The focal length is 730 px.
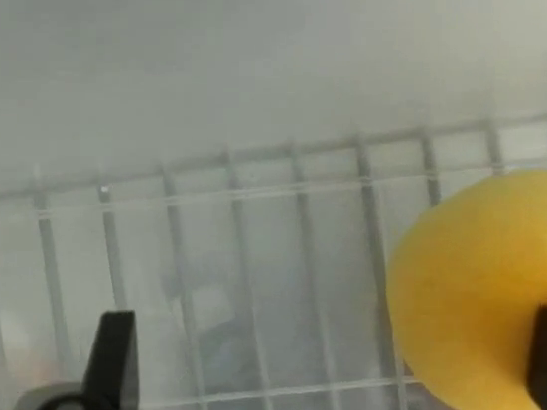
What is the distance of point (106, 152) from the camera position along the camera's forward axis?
0.715 ft

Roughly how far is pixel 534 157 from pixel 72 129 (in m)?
0.139

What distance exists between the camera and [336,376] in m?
0.224

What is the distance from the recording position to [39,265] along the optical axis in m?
0.220

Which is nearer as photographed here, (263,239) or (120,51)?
(120,51)

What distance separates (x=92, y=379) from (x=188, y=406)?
101 mm

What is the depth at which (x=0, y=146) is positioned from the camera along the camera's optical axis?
207 millimetres

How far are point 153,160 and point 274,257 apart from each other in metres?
0.048

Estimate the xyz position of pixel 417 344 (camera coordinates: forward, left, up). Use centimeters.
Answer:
(17.6, -3.4, -3.4)

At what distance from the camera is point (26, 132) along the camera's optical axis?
0.199 m

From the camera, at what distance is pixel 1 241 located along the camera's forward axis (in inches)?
8.65

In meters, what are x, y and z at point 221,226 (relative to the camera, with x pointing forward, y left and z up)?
(0.227, 0.016, -0.007)

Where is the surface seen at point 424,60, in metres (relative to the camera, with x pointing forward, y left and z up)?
(0.189, -0.037, 0.036)

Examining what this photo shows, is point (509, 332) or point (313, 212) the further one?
point (313, 212)

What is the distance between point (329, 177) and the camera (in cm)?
23.0

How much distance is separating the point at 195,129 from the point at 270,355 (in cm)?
7.3

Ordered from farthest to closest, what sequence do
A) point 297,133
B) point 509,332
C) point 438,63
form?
point 297,133 > point 438,63 > point 509,332

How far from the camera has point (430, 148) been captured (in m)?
0.232

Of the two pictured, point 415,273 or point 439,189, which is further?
point 439,189

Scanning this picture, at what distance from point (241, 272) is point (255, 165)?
0.034 m

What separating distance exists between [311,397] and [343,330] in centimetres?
2.3

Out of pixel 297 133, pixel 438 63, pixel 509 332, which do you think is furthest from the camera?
pixel 297 133

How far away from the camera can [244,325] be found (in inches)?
8.82
